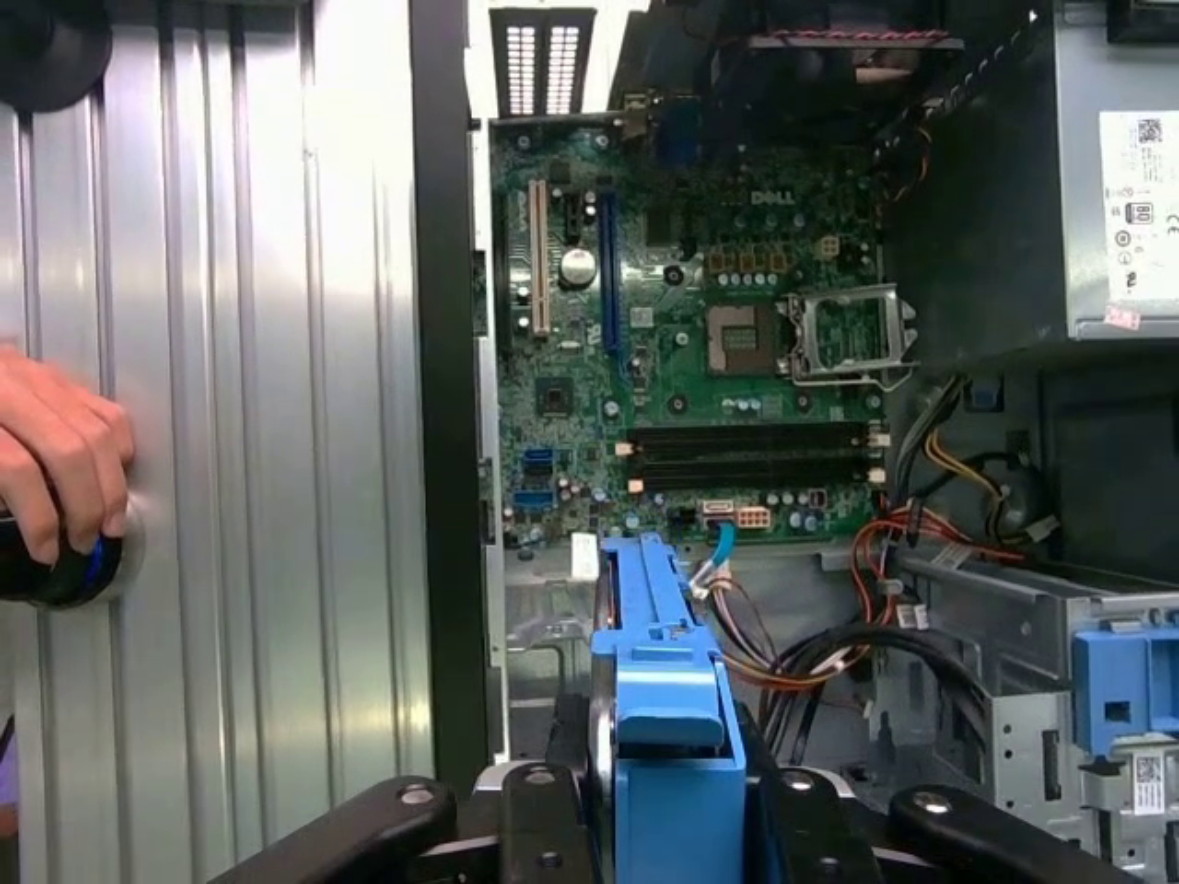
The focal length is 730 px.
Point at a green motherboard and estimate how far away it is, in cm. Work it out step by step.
Pixel: (660, 409)
Edge pixels: (688, 166), (688, 538)
Apparent size = 538 - 166 = 372 px
Real size ≈ 21.9 cm
Distance = focal length × real size / apparent size = 730 × 21.9 / 372 = 43.0 cm
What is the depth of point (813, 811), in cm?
10.2
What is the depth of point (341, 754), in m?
0.42
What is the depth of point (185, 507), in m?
0.42
